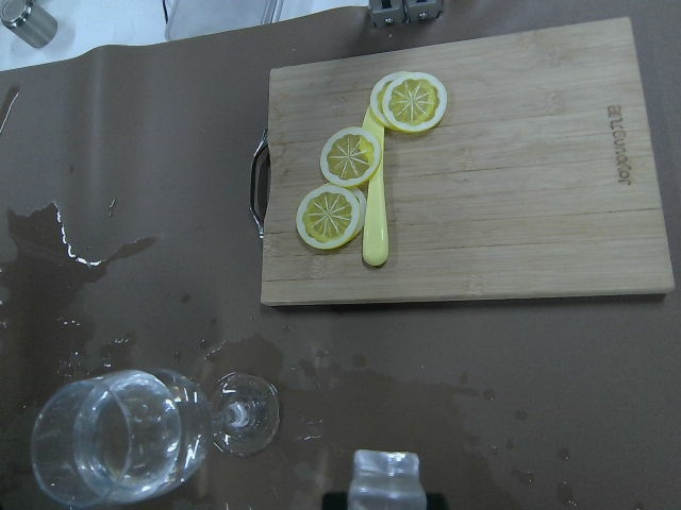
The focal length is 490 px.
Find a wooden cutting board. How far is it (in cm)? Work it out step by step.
Location: (528, 197)
Endpoints: (271, 169), (653, 155)
Span in pixels = sqrt((653 - 271)^2 + (169 - 155)^2) = 382 px
Real span ≈ 32.3 cm
Distance = focal length * real span / span in pixels = 490 * 32.3 / 382 = 41.4 cm
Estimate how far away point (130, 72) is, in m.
0.56
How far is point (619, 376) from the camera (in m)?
0.37
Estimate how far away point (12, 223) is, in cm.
55.2
